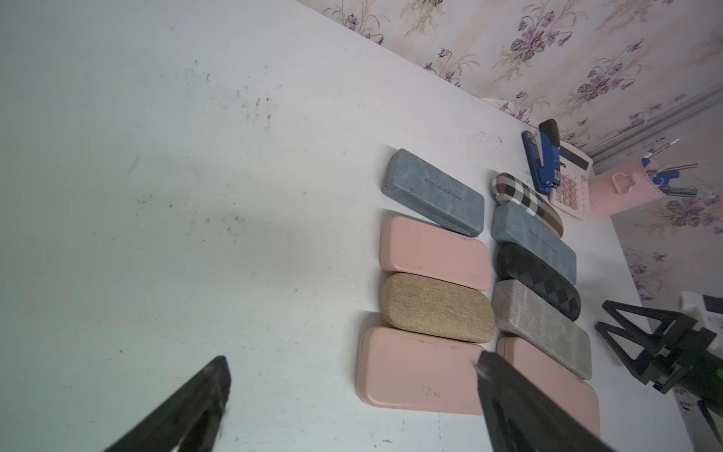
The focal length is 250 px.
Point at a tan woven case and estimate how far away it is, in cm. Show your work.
Position in the image: (425, 305)
Endpoints: (433, 335), (444, 281)
Size in the image = sqrt((444 - 433)**2 + (335 - 281)**2) = 55 px
Physical size ~ 6.3 cm
Depth = focal length * physical size / size in the image = 250 * 6.3 / 55 = 28.6 cm
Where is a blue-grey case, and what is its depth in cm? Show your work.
Position in the image: (418, 185)
Endpoints: (388, 168), (483, 223)
Size in the image = sqrt((483 - 388)**2 + (223 - 168)**2) = 110 px
Physical size ~ 16.7 cm
Depth = focal length * physical size / size in the image = 250 * 16.7 / 110 = 38.0 cm
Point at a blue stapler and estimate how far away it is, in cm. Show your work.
Position in the image: (540, 143)
Endpoints: (538, 127), (553, 187)
Size in the image = sqrt((553 - 538)**2 + (187 - 127)**2) = 62 px
Physical size ~ 13.9 cm
Depth = focal length * physical size / size in the image = 250 * 13.9 / 62 = 56.0 cm
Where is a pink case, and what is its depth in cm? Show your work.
Position in the image: (423, 250)
Endpoints: (432, 277), (442, 229)
Size in the image = sqrt((442 - 432)**2 + (277 - 229)**2) = 49 px
Physical size ~ 6.6 cm
Depth = focal length * physical size / size in the image = 250 * 6.6 / 49 = 33.7 cm
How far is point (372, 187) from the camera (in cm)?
36.6
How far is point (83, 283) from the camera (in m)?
0.21
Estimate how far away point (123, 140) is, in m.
0.26
